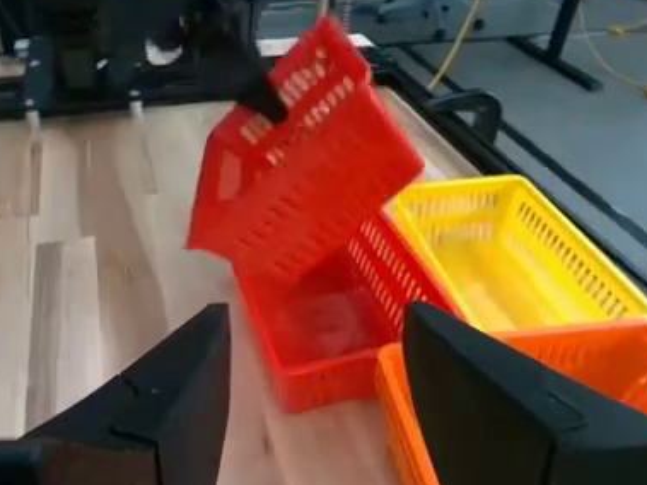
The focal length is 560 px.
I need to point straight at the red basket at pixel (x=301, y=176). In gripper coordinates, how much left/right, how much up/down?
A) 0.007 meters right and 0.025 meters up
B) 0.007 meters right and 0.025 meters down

B) 0.007 meters right and 0.025 meters down

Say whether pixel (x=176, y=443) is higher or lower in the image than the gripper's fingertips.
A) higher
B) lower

B) lower

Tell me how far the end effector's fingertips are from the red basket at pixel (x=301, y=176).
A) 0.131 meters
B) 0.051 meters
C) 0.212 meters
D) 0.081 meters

C) 0.212 meters

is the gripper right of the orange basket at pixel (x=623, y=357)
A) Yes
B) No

B) No

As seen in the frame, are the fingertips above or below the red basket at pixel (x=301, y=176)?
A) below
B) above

A) below

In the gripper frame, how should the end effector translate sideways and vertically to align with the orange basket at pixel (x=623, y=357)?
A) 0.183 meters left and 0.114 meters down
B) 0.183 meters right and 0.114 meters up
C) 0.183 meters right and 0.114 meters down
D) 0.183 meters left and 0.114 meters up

C) 0.183 meters right and 0.114 meters down

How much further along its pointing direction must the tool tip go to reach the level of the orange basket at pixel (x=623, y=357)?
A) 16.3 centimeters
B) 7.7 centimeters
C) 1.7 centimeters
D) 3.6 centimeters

A) 16.3 centimeters

